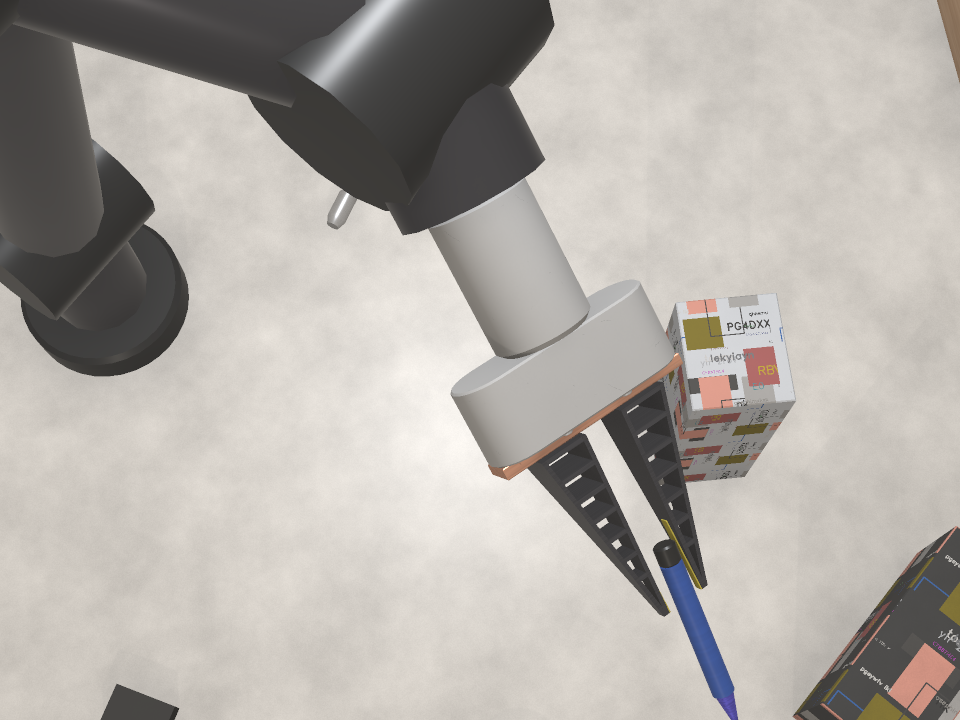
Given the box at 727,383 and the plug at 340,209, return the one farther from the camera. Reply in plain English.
I'd go with the plug.
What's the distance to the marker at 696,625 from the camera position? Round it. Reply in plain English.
67 cm.
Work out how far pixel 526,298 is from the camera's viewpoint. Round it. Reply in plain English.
61 cm.
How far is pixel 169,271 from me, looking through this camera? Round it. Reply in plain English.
Maybe 107 cm.
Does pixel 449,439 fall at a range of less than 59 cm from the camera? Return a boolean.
False
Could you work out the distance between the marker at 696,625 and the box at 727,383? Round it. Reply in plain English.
They're about 24 cm apart.
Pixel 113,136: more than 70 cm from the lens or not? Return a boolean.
True
